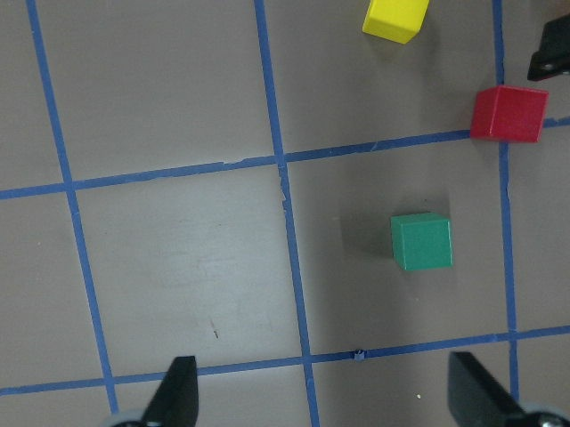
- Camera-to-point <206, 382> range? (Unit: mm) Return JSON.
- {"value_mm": 498}
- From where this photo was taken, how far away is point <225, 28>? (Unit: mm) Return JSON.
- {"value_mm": 434}
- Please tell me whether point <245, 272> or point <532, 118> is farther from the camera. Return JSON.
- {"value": "point <245, 272>"}
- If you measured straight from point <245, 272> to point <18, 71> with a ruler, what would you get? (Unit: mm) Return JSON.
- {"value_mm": 331}
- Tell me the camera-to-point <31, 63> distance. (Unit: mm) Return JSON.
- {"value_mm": 443}
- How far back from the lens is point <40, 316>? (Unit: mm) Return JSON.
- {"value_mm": 489}
